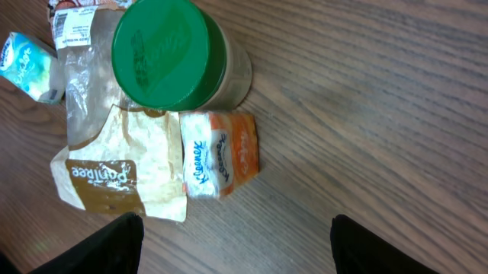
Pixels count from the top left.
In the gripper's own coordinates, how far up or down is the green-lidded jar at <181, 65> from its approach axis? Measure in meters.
0.050 meters up.
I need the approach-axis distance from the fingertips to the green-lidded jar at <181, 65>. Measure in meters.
Approximately 0.067 meters.
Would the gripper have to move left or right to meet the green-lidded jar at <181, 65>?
Left.
